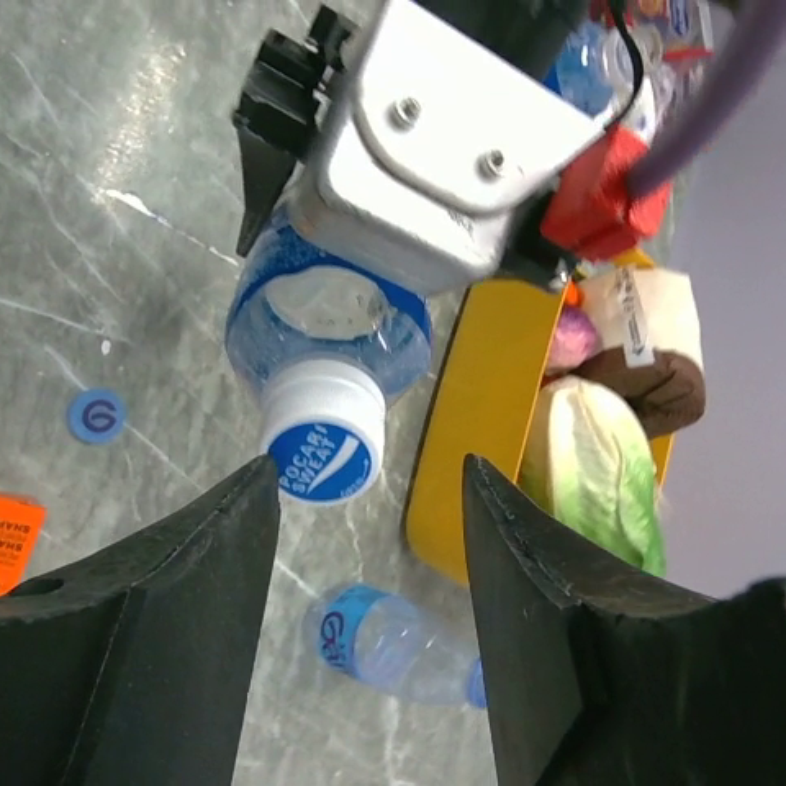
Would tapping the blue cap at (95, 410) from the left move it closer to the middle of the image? yes
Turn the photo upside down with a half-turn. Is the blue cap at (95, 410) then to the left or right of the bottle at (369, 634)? right
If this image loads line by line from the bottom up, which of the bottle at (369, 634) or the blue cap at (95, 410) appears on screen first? the bottle
